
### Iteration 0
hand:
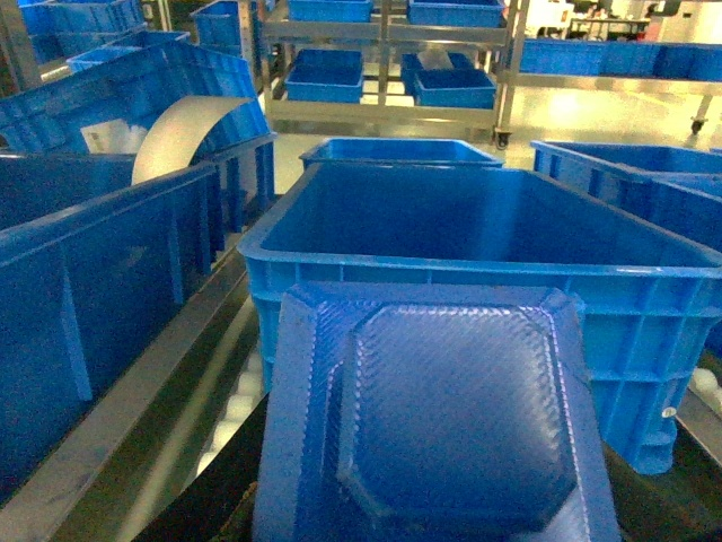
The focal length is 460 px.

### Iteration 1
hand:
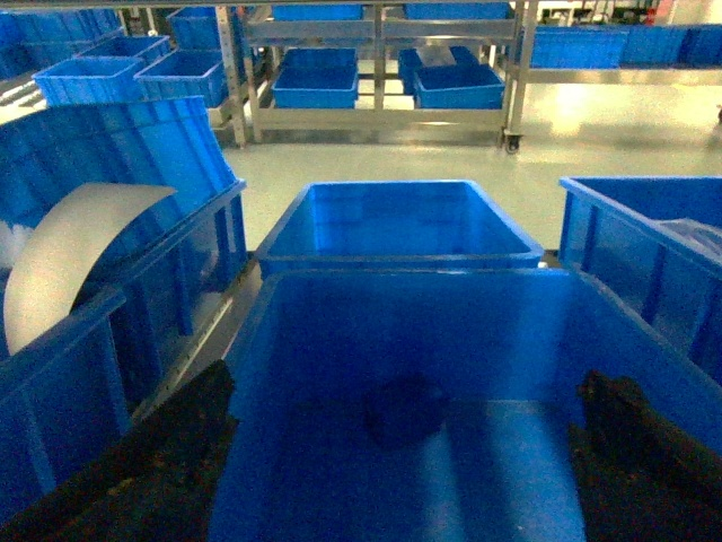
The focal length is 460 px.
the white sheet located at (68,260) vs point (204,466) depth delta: 30.0 cm.
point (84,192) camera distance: 43.2 cm.
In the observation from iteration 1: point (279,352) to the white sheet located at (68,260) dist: 19.6 cm.
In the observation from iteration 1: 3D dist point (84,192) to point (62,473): 25.0 cm.
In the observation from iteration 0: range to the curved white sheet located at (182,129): 58.8 cm.
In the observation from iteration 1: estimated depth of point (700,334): 49.9 cm.
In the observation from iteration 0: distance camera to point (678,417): 36.7 cm.
